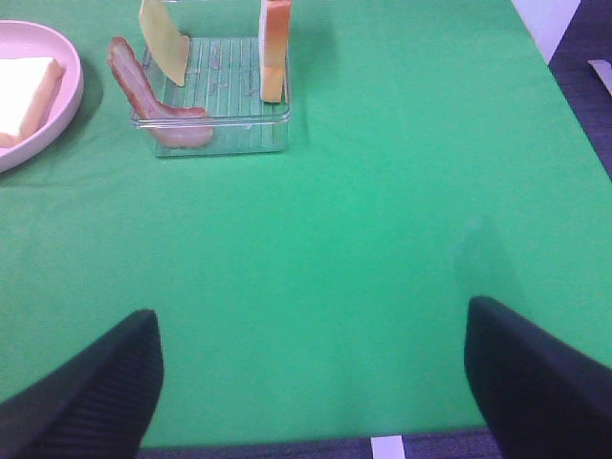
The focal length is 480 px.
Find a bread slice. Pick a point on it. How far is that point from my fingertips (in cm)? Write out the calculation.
Where the fingertips would meet: pixel (306, 336), depth ≈ 12.0 cm
Bread slice: pixel (274, 16), depth ≈ 38.9 cm
Ahead = object depth − fingertip depth = 38.9 − 12.0 = 26.9 cm
Right of the fingertips ≈ -2.5 cm
Down from the fingertips ≈ -18.9 cm
Distance = √(ahead² + right² + down²) = √(26.9² + (-2.5)² + (-18.9)²) = 33.0 cm
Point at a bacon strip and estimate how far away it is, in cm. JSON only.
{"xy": [128, 72], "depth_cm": 39.1}
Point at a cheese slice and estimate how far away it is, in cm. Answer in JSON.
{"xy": [31, 80], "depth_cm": 45.8}
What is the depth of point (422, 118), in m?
0.466
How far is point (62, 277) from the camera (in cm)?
36.9
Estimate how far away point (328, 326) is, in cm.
34.7
